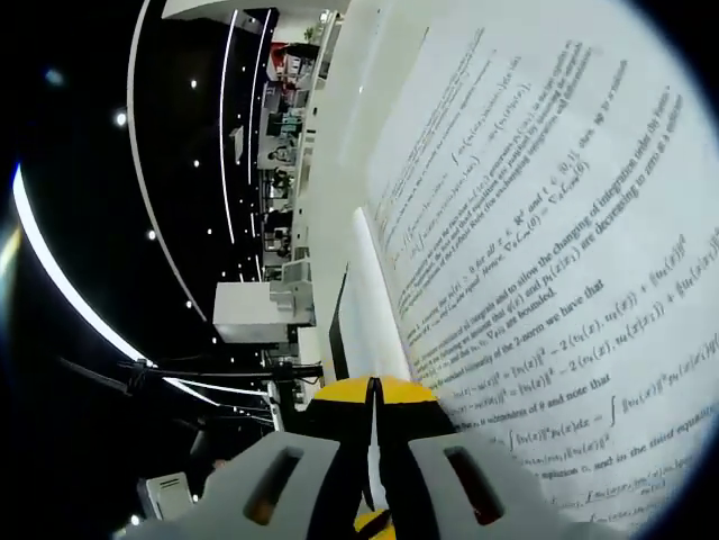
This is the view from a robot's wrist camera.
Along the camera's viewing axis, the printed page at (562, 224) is 0.039 m out.
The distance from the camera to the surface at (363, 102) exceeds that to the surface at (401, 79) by 0.083 m.
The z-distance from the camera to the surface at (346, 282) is 0.263 m.
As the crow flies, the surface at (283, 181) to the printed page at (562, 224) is 5.622 m.
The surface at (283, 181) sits 4.859 m from the camera.
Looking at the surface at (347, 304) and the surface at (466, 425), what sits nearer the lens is the surface at (466, 425).
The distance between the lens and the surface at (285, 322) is 4.042 m.
